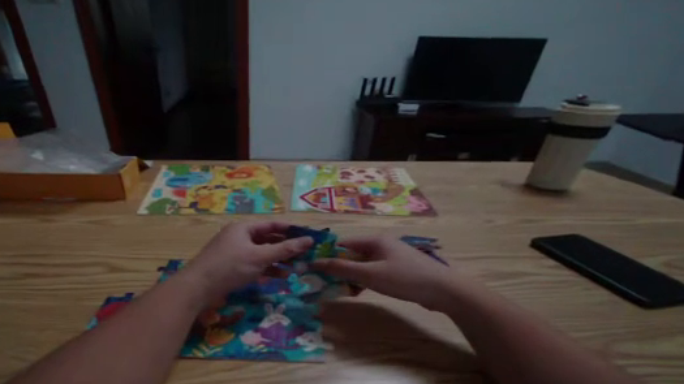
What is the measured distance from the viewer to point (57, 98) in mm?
2324

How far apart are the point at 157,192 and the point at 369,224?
0.375 metres

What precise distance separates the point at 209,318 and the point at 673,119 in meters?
2.104

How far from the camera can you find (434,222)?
0.668m

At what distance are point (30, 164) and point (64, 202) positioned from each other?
103mm

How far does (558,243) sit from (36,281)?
66.9 cm

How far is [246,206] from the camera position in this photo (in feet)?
2.174

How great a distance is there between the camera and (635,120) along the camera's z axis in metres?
1.808

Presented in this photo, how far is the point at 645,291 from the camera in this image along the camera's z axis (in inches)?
20.30

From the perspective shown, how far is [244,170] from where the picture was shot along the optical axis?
0.874m

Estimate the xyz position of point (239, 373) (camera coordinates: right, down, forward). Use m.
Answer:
(-0.081, 0.195, 0.297)

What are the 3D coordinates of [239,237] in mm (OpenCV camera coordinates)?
(-91, 54, 358)

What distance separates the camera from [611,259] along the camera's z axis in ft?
1.921

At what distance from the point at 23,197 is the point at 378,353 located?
658 mm

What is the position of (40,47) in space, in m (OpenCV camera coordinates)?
(-1.670, -1.064, 2.267)

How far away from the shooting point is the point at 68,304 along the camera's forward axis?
359mm

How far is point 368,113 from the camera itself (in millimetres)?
2841
